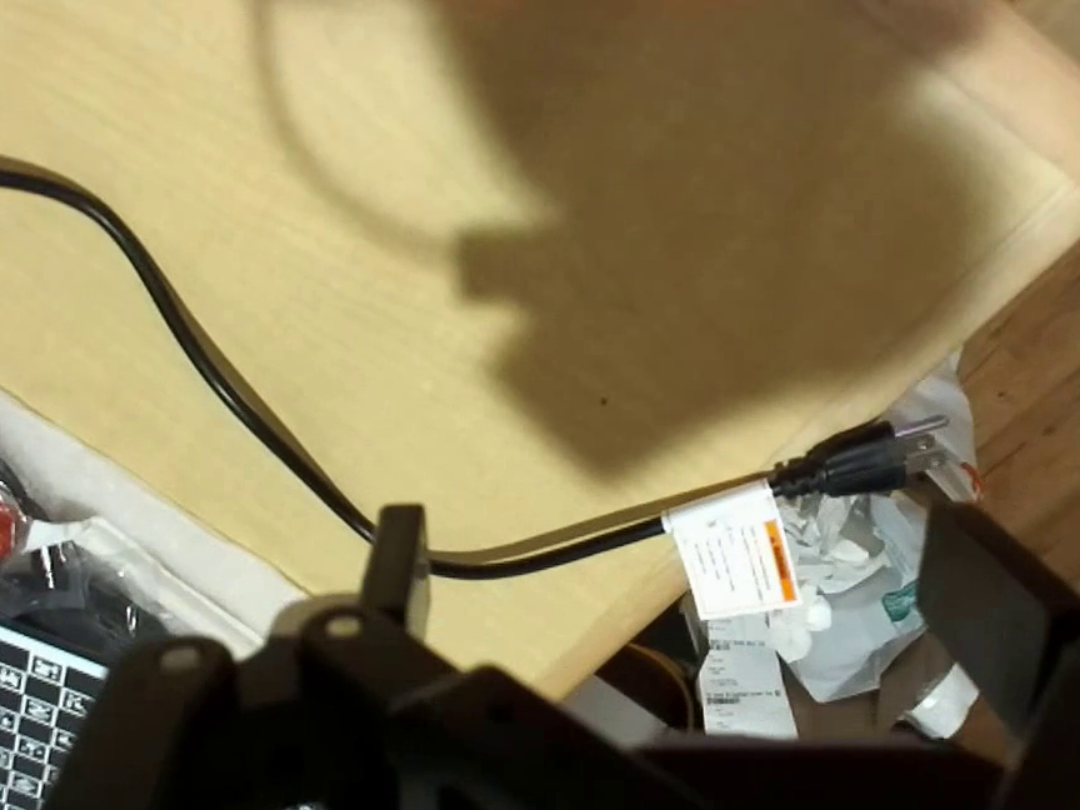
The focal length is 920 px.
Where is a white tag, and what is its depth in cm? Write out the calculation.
Pixel: (729, 533)
Opposite edges: (686, 573), (786, 539)
Apparent span = sqrt((786 - 686)^2 + (573 - 539)^2) = 106 px
Actual span ≈ 4.5 cm
Depth = focal length * actual span / apparent span = 920 * 4.5 / 106 = 39.1 cm
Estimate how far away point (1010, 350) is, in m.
1.397
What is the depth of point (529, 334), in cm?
38.0
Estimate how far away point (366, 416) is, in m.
0.421
